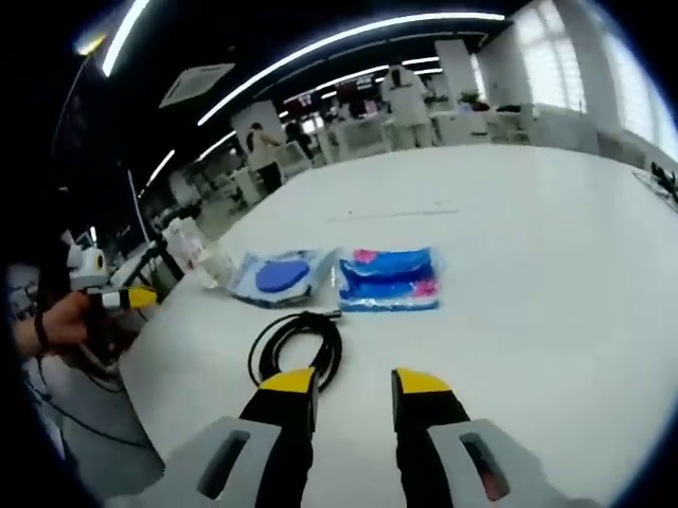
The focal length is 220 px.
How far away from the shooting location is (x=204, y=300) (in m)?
0.415

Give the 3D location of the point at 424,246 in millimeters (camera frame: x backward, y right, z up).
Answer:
(-335, 116, 29)

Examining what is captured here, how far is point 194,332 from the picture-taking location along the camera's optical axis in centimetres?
33.6

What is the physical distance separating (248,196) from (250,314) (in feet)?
12.751

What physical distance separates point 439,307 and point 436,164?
21.90 inches

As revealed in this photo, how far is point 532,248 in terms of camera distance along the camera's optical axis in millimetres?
251

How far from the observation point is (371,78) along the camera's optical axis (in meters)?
2.405

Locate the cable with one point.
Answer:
(297,344)

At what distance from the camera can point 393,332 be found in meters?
0.236

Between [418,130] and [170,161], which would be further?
[170,161]

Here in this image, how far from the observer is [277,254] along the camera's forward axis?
0.445m

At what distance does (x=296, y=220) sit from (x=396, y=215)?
0.902 ft

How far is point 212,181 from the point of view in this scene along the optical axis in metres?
4.110

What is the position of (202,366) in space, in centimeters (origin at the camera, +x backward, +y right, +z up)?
(-26.5, -22.4, -15.7)

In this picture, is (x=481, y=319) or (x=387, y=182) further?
(x=387, y=182)

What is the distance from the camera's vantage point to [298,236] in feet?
1.629

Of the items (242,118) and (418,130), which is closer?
(418,130)

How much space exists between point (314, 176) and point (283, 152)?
199.0 centimetres

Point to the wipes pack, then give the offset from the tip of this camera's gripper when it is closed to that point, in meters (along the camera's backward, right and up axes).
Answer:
[278,277], offset (-0.233, -0.129, 0.033)
